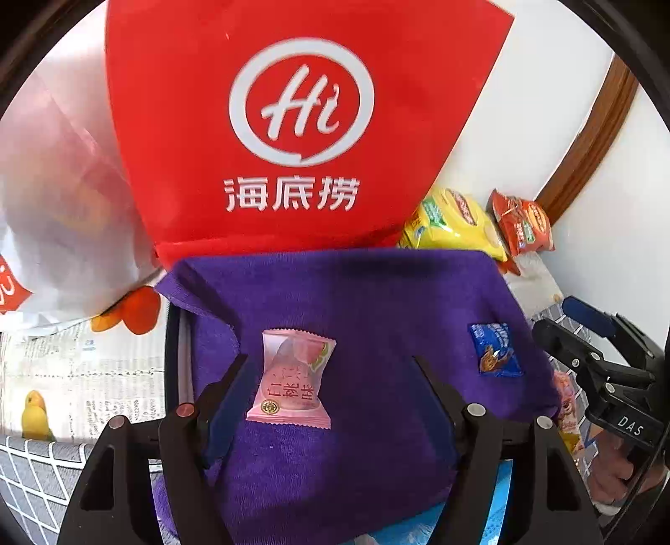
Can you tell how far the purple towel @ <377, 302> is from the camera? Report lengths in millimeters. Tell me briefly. The camera is separated from the purple towel @ <377, 302> by 231 mm.
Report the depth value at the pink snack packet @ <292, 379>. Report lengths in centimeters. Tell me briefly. The estimated depth of the pink snack packet @ <292, 379> from the camera is 16.0 cm.
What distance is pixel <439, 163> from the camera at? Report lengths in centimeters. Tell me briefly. Pixel <439, 163> lies at roughly 16.6 cm from the camera.
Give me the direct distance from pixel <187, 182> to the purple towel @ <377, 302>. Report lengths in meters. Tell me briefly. Going straight from pixel <187, 182> to the purple towel @ <377, 302> covers 0.182 m.
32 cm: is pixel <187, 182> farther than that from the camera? No
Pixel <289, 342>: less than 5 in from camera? No
